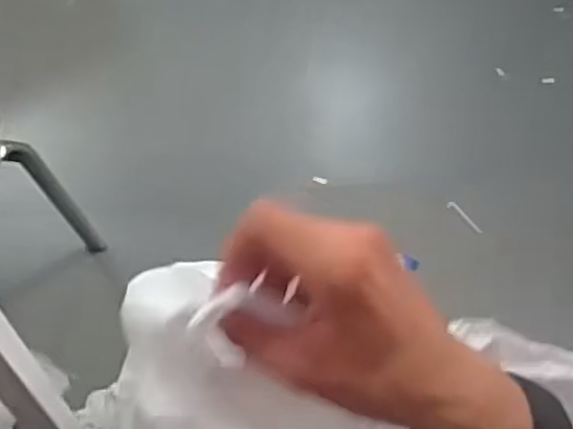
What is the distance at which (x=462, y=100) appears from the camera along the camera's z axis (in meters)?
1.974

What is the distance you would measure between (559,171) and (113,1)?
137.2 cm

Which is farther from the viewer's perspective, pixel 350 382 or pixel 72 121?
pixel 72 121

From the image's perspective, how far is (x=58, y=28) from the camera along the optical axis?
213.9 cm

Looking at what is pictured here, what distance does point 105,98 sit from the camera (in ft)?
6.868

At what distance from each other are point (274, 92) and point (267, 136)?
14.1 centimetres

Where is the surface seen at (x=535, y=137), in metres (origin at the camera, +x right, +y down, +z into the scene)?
(0.652, -0.203, 1.782)

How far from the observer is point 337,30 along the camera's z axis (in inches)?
85.15

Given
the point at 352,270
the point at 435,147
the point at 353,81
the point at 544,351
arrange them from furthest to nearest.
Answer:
1. the point at 353,81
2. the point at 435,147
3. the point at 544,351
4. the point at 352,270

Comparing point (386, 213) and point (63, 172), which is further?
point (63, 172)

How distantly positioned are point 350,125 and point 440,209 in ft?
1.444

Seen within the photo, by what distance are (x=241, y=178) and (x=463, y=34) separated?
2.615ft

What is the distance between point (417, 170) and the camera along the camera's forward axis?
187.7cm

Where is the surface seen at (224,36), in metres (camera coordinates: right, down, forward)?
(-0.168, -0.519, 2.153)

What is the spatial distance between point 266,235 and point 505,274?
1416mm

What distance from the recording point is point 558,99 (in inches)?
73.67

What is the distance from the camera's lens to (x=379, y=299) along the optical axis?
29.2cm

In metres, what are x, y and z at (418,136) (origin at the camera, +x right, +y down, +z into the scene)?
(0.369, -0.217, 1.942)

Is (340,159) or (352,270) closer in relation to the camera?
(352,270)

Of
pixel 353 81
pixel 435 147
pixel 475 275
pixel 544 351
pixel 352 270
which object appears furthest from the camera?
pixel 353 81

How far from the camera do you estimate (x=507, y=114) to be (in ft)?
6.181

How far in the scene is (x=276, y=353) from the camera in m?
0.310

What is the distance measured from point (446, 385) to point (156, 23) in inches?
79.12
